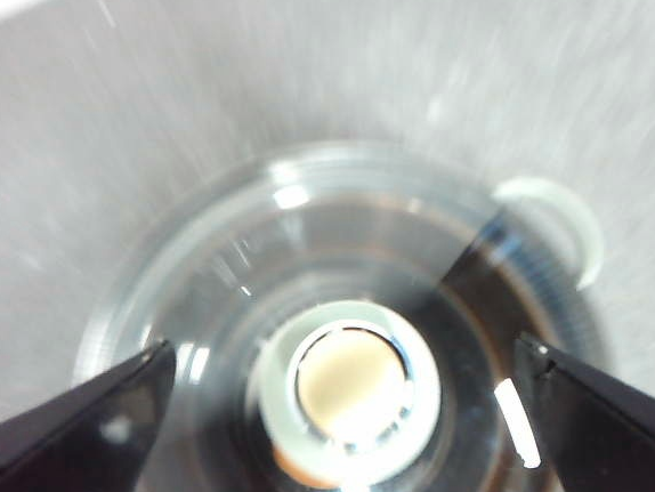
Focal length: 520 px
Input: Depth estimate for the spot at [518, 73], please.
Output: The spot at [518, 73] appears at a camera distance of 44.5 centimetres.
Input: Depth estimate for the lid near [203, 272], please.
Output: The lid near [203, 272] appears at a camera distance of 26.9 centimetres.
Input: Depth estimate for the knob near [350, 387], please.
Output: The knob near [350, 387] appears at a camera distance of 18.6 centimetres.
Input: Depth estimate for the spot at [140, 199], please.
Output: The spot at [140, 199] appears at a camera distance of 42.2 centimetres.
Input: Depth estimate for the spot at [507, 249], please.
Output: The spot at [507, 249] appears at a camera distance of 26.0 centimetres.
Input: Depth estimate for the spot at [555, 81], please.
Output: The spot at [555, 81] appears at a camera distance of 44.2 centimetres.
